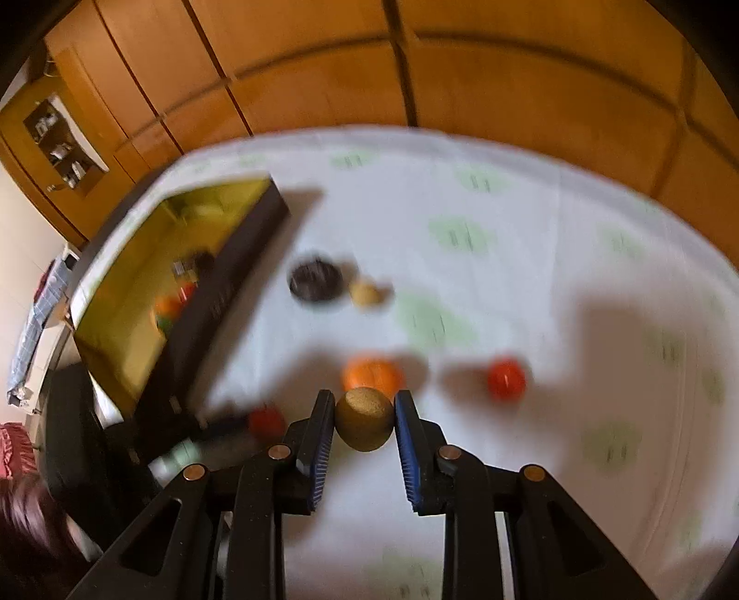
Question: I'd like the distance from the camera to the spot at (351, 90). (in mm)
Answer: About 338 mm.

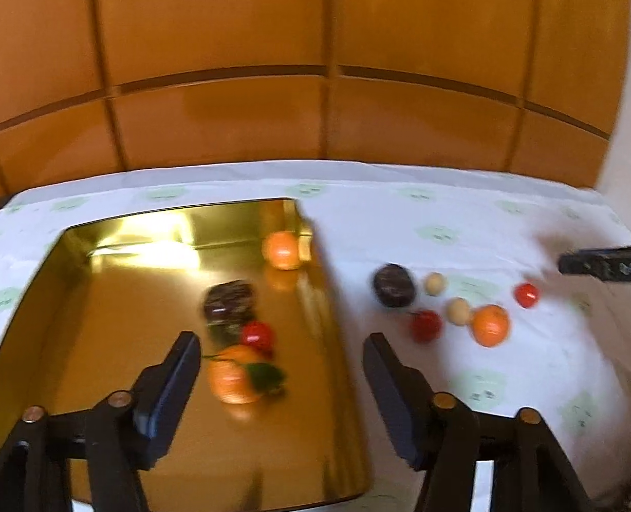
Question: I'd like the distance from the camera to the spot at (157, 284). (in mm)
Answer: About 290 mm.

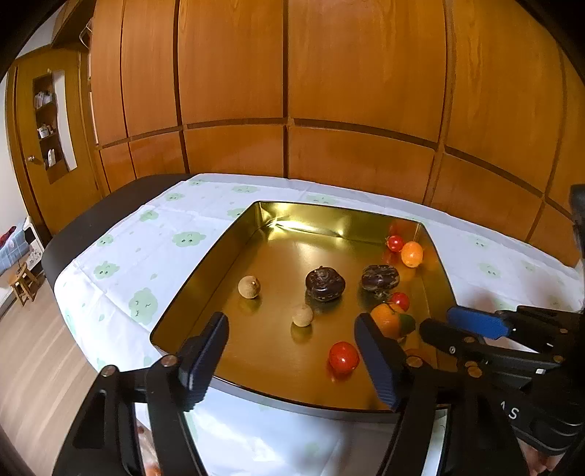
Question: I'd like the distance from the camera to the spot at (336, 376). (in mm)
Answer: About 190 mm.

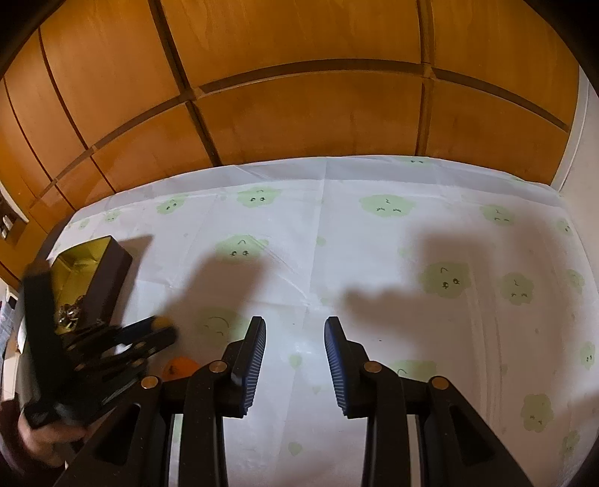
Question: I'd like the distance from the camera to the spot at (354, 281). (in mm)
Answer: About 225 mm.

